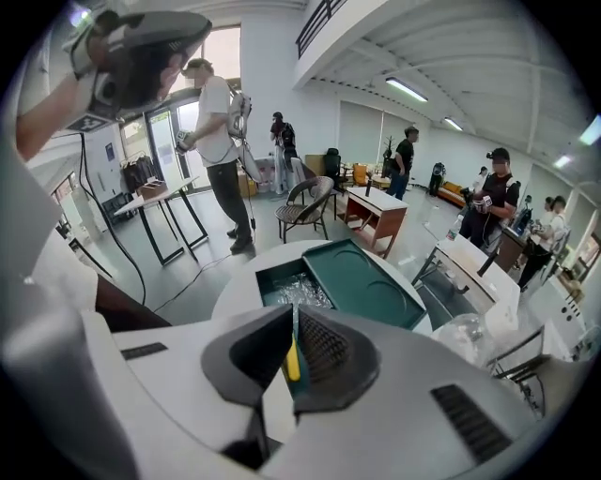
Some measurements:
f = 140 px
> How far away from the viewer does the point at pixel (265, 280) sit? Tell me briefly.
0.32 meters or so.
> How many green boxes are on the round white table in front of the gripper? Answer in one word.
One
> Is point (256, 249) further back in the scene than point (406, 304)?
Yes.
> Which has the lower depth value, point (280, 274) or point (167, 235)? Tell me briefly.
That's point (280, 274).
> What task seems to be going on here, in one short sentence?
Someone seems to be using a hand-held gripper to handle a yellow item at an open green box.
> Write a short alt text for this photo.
A fisheye view past a gripper's dark jaws shows a green box on a round white table, with people standing around a bright, white-walled room.
